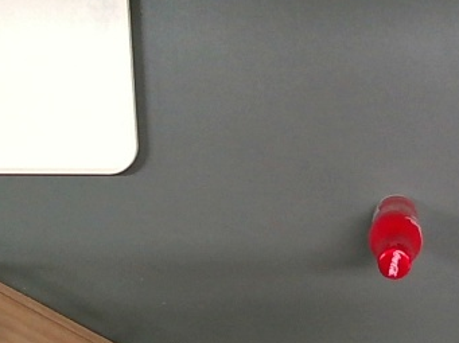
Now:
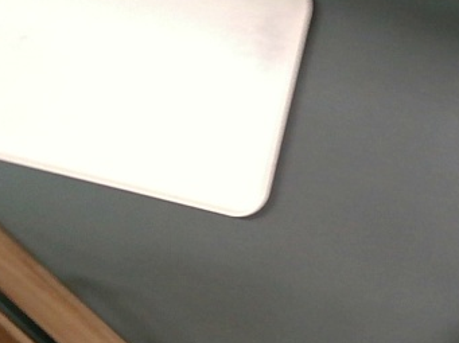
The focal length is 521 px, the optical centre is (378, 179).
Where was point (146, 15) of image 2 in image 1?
out of view
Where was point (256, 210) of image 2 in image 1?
[132, 163]
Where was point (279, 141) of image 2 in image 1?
[135, 95]
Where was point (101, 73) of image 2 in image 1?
out of view
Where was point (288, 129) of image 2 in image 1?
[141, 82]
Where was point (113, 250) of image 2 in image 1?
[19, 232]
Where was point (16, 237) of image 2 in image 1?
out of view
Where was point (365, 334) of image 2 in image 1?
[262, 253]
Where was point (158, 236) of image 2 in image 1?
[54, 209]
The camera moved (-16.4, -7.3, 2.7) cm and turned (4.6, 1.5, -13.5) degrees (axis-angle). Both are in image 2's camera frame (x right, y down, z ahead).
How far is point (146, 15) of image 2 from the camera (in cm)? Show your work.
Same point in image 1: out of view, so can't triangulate
Estimated depth ≈ 56.9 cm
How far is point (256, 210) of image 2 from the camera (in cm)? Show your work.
Same point in image 1: (132, 163)
Lens distortion: small
Without the rotation = (132, 163) rotated by (-4.6, -1.5, 13.5) degrees = (122, 145)
Disparity in x = 122 - 256 = -134 px
Pixels from centre = 122 - 378 = -256 px
Depth = (focal length · move right - pixels from centre · move ahead) / disparity = (521 · (-16.4) - (-256) · 2.7) / (-134) = (-8544.4 - (-691.2)) / (-134) = -7853.2 / (-134) = 58.6 cm
